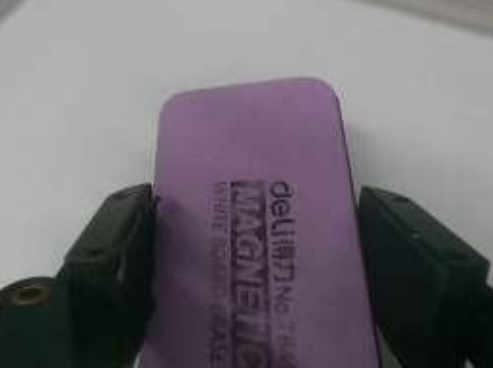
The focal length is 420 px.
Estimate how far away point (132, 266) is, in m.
0.08
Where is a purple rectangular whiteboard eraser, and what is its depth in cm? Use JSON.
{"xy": [261, 355], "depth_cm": 7.8}
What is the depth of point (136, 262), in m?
0.08
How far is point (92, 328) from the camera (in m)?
0.07
